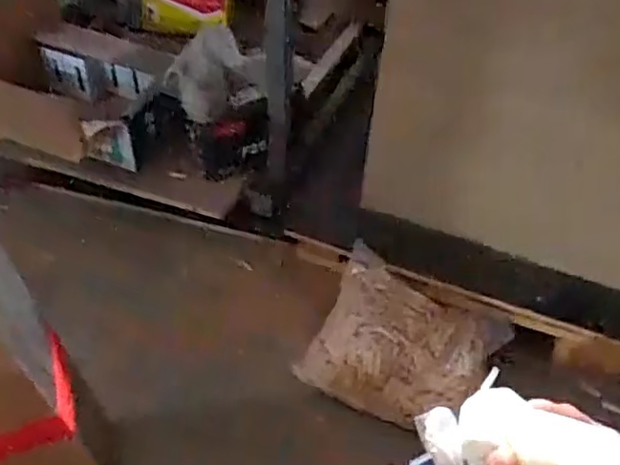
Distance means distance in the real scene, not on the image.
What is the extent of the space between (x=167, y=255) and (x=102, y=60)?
44.0cm

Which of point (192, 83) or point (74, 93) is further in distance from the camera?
point (74, 93)

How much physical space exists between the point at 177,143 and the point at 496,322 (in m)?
0.680

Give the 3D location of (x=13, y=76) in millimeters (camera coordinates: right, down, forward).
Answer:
(-636, -334, 1354)

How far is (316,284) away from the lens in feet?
3.933

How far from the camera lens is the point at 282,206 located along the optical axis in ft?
4.181

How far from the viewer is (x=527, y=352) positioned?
109.4cm

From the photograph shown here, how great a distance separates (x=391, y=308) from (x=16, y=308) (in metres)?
0.615

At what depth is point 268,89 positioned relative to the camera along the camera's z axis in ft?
3.721

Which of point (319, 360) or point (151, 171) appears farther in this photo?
point (151, 171)

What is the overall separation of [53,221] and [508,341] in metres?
0.978

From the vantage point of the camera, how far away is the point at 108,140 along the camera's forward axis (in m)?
1.185

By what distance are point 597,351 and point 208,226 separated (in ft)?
2.544

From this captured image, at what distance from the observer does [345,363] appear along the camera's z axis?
1072 mm

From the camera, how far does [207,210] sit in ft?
4.185

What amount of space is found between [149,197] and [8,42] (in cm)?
43.9

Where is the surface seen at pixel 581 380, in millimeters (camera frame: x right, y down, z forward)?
(470, 257, 1092)

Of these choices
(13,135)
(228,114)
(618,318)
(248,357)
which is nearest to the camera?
(618,318)

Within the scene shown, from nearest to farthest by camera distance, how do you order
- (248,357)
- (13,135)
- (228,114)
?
(228,114)
(248,357)
(13,135)

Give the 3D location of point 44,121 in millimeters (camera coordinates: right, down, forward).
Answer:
(-605, -252, 1434)

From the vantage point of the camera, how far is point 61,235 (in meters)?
1.423

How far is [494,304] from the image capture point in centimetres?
109.0

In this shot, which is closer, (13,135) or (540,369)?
(540,369)
